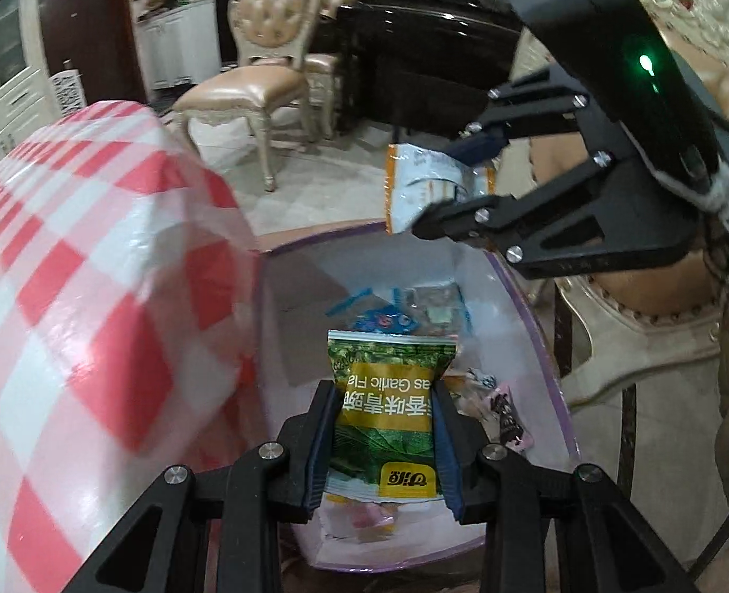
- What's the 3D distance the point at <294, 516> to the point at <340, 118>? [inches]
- I'd say 75.1 in.
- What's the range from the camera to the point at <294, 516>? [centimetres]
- It's 6.4 cm away.
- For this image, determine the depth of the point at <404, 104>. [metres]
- Approximately 1.536 m.
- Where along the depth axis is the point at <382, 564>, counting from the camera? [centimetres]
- About 18.3 cm from the camera.
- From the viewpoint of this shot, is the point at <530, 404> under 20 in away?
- yes
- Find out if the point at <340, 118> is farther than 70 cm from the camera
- yes
